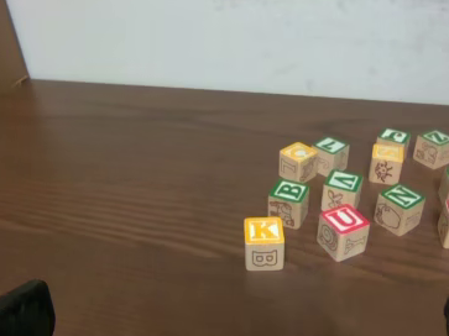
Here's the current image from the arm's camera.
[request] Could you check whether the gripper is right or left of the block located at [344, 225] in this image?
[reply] Left.
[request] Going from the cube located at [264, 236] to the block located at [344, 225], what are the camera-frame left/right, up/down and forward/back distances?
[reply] Right by 6.4 centimeters / up by 0.7 centimeters / forward by 0.9 centimeters.
